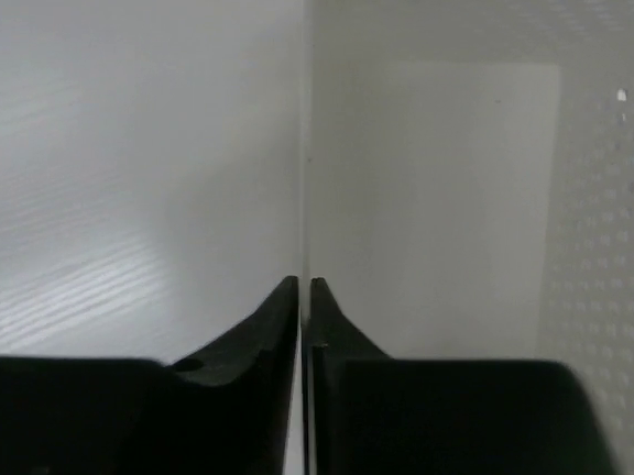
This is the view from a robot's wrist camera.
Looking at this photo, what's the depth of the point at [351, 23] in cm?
18 centimeters

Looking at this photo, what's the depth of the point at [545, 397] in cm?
3 centimeters

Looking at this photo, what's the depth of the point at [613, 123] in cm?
19 centimeters

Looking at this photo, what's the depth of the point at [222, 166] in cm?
20 centimeters

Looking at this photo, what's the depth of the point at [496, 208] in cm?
21 centimeters

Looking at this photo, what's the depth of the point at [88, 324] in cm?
19 centimeters

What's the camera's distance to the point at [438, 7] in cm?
17 centimeters

